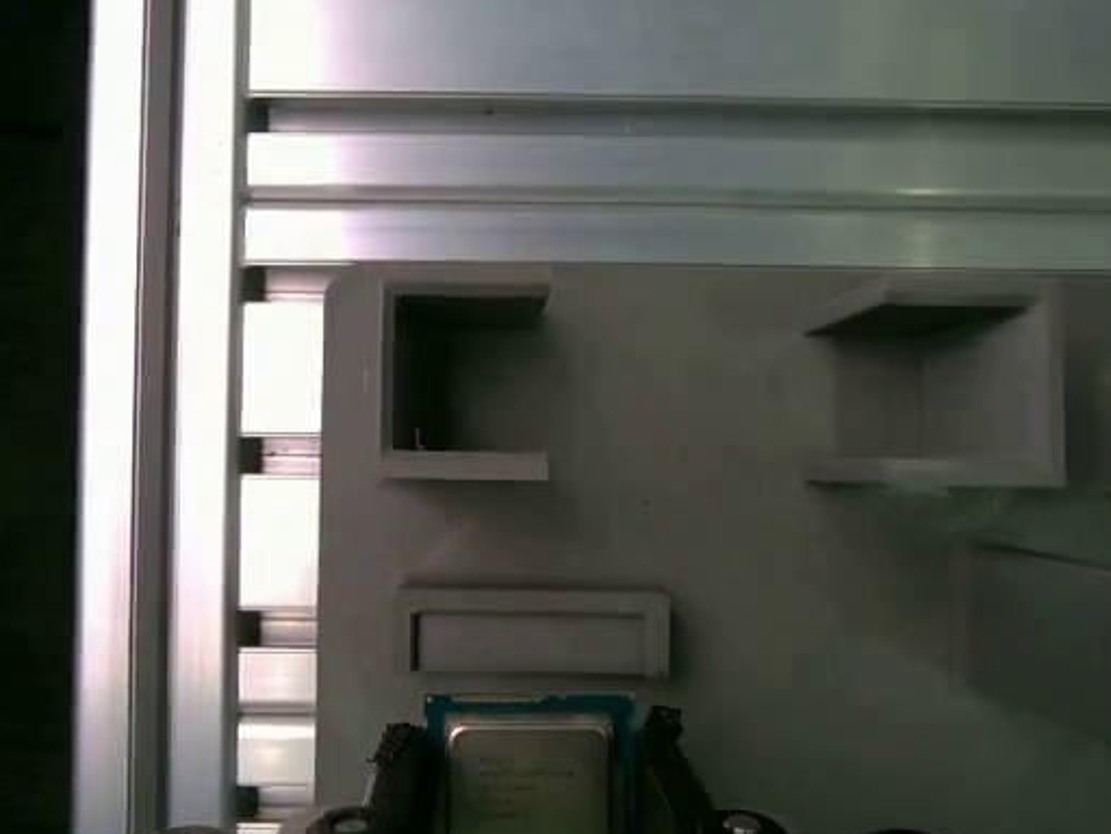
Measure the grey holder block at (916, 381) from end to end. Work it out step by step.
Actual size ≈ 4.7 cm
Edges: (834, 381), (1062, 381)
Size in pixels = 1062 - 834 = 228 px
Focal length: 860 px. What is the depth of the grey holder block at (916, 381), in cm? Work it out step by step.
Depth = focal length · actual size / size in pixels = 860 · 4.7 / 228 = 17.7 cm
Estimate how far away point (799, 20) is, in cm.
20.4
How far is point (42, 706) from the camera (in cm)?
104.4
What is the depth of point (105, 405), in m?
0.200
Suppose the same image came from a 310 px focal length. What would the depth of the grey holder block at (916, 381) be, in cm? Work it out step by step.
Depth = focal length · actual size / size in pixels = 310 · 4.7 / 228 = 6.4 cm
